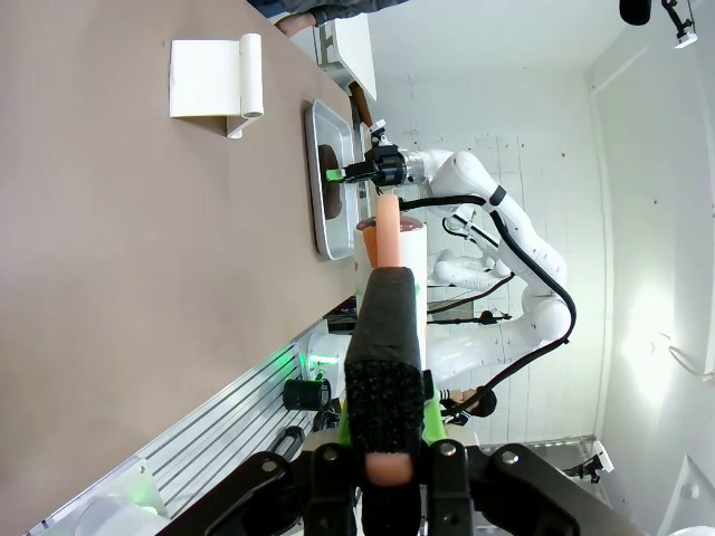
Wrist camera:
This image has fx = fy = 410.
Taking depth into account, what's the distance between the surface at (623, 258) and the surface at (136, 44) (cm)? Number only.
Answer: 371.0
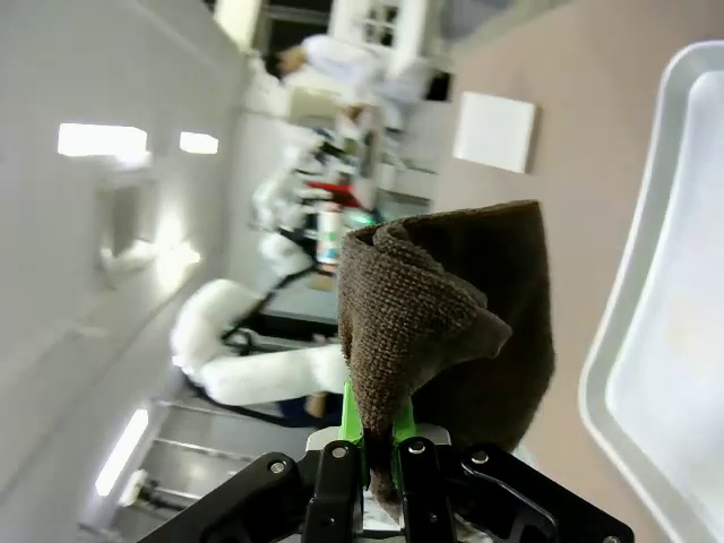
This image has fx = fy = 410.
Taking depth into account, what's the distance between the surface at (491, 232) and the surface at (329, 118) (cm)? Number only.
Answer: 626.0
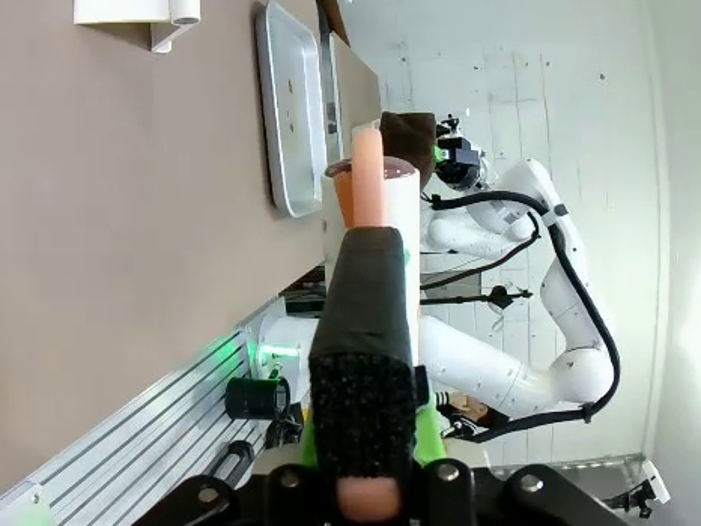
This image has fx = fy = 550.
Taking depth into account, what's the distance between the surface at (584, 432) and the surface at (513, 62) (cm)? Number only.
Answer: 291.1
